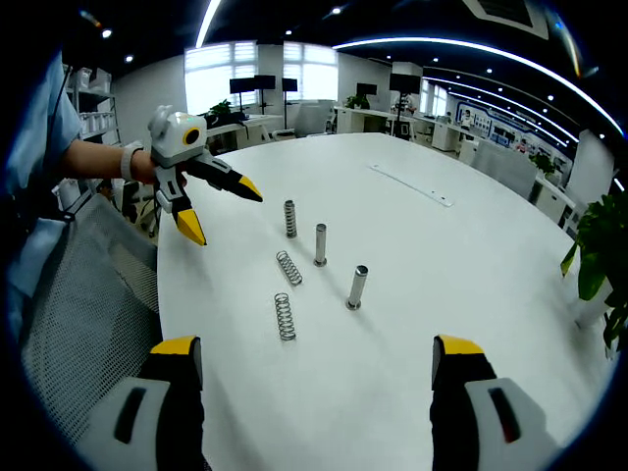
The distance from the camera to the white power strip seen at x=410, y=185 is 492 mm.
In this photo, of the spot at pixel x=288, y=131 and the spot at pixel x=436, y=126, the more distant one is the spot at pixel x=436, y=126.
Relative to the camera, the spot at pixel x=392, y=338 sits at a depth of 194 mm.
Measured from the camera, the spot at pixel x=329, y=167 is 567 mm away.
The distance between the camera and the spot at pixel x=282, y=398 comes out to 145 mm.
